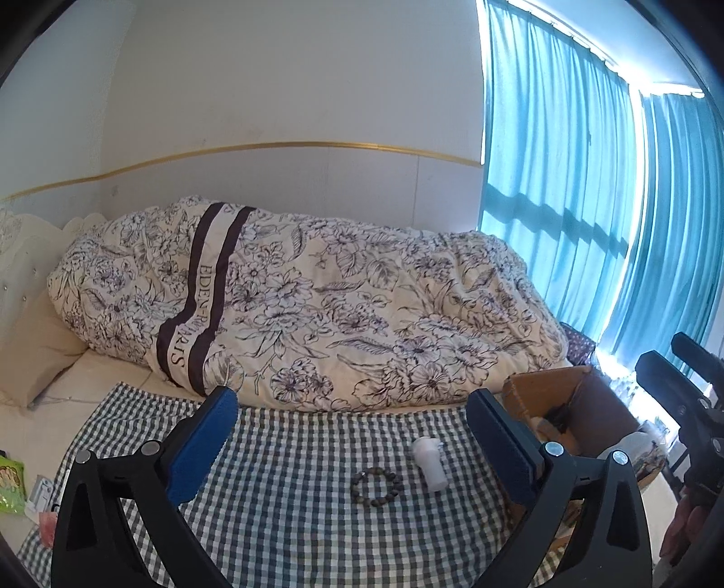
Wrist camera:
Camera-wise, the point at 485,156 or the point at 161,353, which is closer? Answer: the point at 161,353
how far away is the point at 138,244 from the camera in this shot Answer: approximately 0.672 m
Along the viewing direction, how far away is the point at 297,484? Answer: approximately 0.375 m
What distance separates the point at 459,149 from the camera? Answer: approximately 1.071 m
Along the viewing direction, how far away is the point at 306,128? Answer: approximately 1.021 m
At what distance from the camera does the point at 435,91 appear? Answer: approximately 0.946 m
